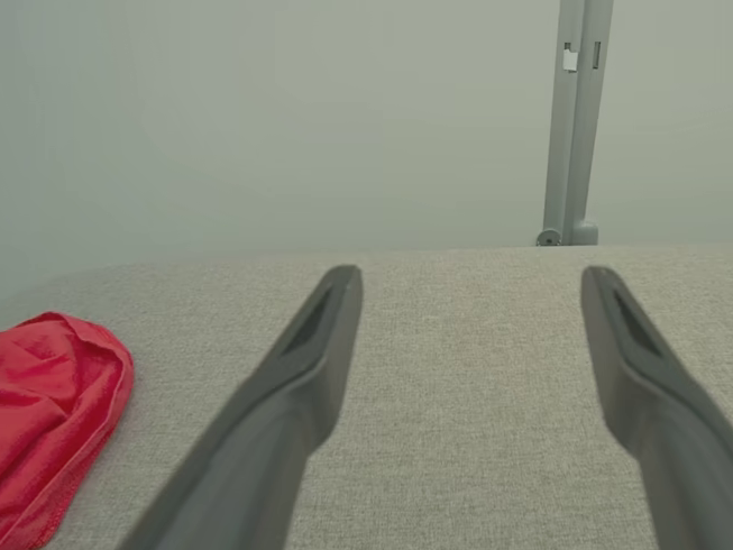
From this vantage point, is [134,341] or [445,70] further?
[445,70]

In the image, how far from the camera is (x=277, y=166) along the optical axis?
2.496ft

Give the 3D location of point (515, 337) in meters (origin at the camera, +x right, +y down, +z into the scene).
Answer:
(0.098, 0.041, 0.351)

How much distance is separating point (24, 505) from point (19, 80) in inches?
25.00

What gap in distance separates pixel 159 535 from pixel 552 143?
0.740 metres

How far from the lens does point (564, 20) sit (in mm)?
640

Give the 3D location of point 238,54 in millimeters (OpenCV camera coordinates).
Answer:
(-153, -271, 692)

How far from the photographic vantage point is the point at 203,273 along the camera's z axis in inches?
18.98

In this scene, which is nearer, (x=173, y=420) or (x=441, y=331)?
(x=173, y=420)

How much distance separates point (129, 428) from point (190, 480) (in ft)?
0.929

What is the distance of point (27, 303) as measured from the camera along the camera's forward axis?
0.485 m

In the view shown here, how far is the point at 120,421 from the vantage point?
32.9 cm

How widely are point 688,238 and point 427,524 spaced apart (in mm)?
730

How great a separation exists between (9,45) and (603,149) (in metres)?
0.765

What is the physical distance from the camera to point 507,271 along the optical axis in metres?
0.437

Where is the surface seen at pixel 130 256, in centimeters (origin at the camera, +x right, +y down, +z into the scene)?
(-33.2, -2.8, 84.7)

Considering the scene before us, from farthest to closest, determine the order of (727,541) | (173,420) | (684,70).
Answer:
(684,70)
(173,420)
(727,541)

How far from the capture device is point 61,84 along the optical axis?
2.392 feet

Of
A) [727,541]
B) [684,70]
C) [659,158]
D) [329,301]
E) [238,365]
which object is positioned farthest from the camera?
[659,158]

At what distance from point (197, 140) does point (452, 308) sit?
19.67 inches

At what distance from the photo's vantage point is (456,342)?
0.354m

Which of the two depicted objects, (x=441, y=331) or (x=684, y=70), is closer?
(x=441, y=331)

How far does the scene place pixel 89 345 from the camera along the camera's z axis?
373 mm
